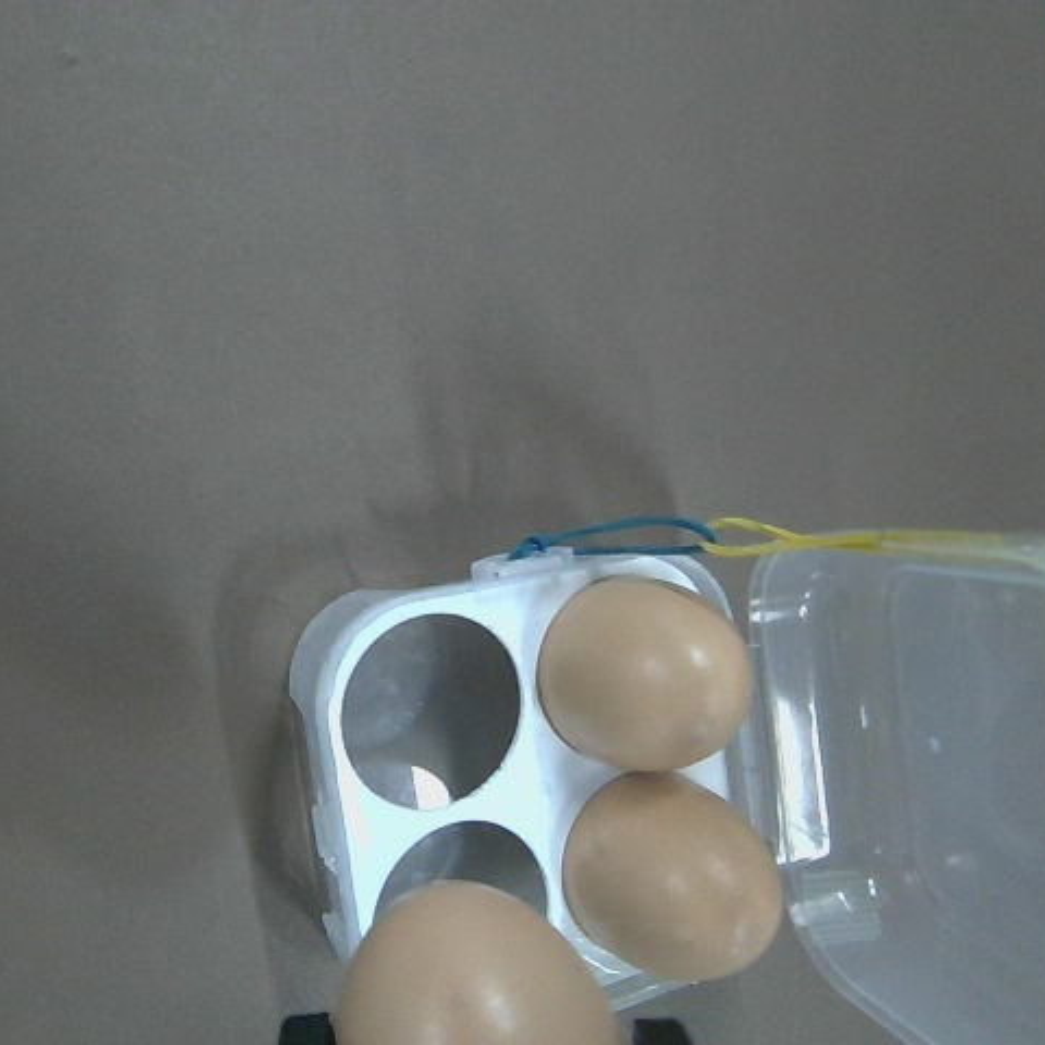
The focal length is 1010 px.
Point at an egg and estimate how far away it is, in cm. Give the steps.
Pixel: (458, 967)
Edges: (353, 963), (582, 963)
Span in the image = 582 - 353 = 229 px
Real span ~ 3.7 cm
Distance = focal length * real span / span in the image = 1010 * 3.7 / 229 = 16.3 cm
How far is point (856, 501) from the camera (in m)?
0.299
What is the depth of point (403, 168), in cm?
24.7
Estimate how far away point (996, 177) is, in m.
0.316
